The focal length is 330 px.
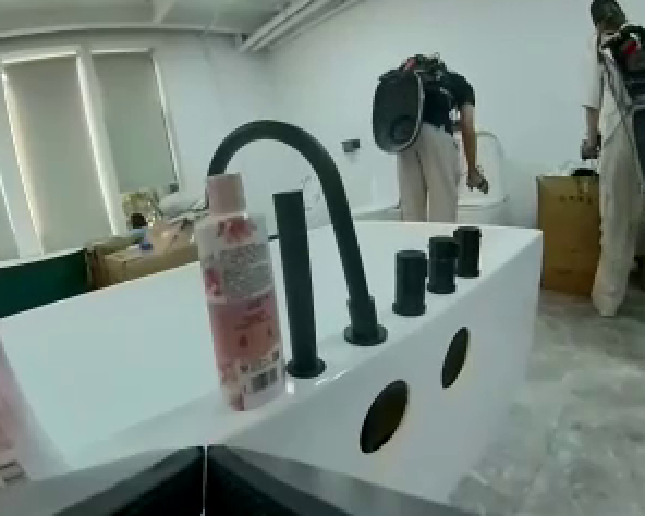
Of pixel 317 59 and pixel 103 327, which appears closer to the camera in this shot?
pixel 103 327

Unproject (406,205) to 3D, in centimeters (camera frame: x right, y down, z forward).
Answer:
(48.5, -29.8, 196.7)

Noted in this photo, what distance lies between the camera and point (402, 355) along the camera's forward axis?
0.40 meters

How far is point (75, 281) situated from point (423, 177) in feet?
8.21

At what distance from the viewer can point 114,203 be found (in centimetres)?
267.4

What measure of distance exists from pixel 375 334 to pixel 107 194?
3.11 meters

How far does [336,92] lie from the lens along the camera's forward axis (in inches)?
128.41

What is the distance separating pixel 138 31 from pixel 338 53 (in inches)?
78.53

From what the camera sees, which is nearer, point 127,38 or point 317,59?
point 127,38

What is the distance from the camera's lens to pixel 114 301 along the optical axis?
0.63 metres

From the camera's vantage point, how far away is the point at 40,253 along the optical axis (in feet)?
7.22

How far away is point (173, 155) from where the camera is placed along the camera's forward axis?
3.05 m

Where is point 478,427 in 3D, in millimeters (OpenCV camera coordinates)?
(363, 358, 690)

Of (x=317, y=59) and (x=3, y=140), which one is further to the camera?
(x=317, y=59)

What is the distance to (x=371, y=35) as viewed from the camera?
2842mm

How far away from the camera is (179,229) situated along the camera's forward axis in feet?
6.35

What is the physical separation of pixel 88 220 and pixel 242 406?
10.306ft

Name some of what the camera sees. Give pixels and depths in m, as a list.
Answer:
- black curved faucet [345, 236]: 0.361 m
